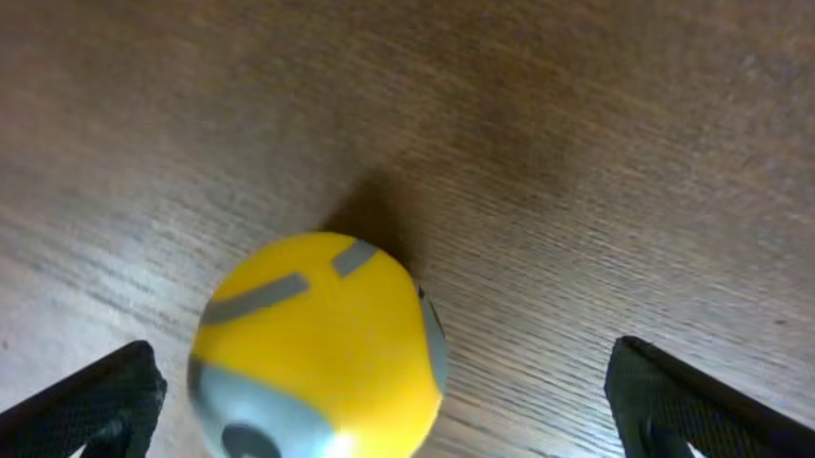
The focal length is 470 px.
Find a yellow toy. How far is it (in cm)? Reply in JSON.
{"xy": [318, 368], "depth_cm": 8.7}
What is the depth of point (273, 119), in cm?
13.4
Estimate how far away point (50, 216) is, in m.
0.157
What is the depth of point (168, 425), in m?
0.168
